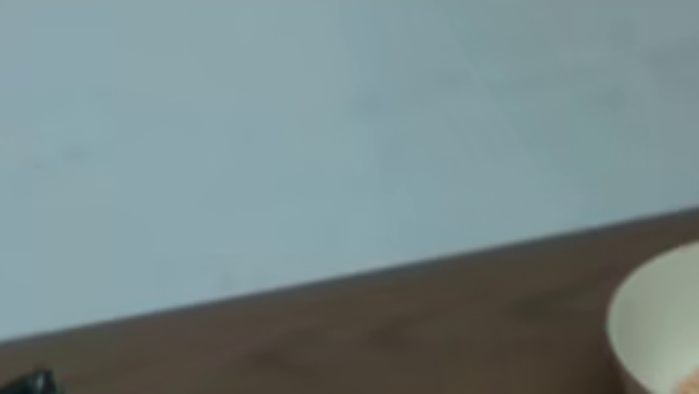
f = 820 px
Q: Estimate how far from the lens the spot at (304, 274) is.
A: 68cm
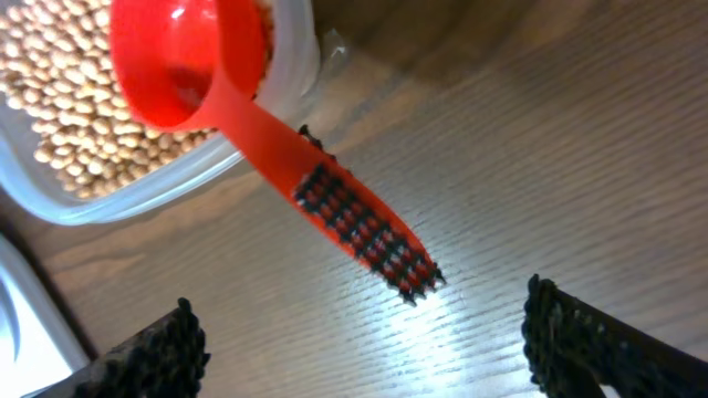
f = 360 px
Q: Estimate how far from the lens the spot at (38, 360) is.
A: 27cm
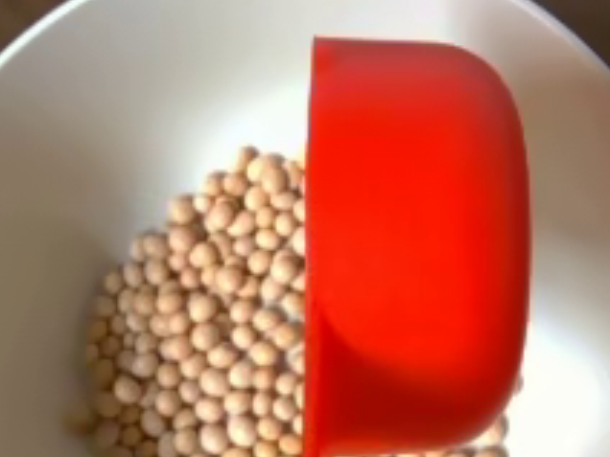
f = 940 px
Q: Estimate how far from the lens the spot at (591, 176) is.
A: 19cm
